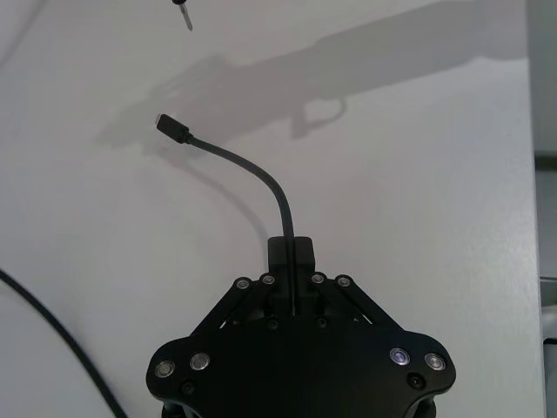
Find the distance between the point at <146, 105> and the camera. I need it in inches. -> The z-distance from the camera to the point at <146, 105> is 13.2 inches.
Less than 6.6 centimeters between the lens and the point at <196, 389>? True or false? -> False.
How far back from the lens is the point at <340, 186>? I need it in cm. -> The point at <340, 186> appears at a camera distance of 24.1 centimeters.
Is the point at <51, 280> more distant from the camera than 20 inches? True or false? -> False.
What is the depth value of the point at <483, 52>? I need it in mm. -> The point at <483, 52> appears at a camera distance of 274 millimeters.
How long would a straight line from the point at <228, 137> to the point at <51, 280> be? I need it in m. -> Measured point to point, the point at <228, 137> and the point at <51, 280> are 0.173 meters apart.
